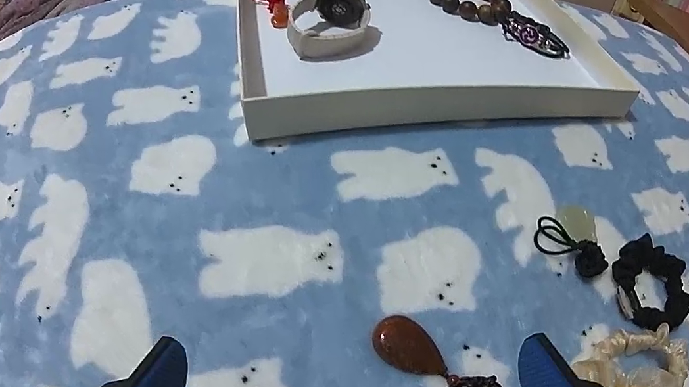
The brown teardrop pendant at (403, 343) is approximately 0.022 m in width.
Between the brown teardrop pendant at (403, 343) and the black scrunchie at (640, 254), the one that comes first in depth is the brown teardrop pendant.
As the crow flies, the brown teardrop pendant at (403, 343) to the black scrunchie at (640, 254) is 0.168 m.
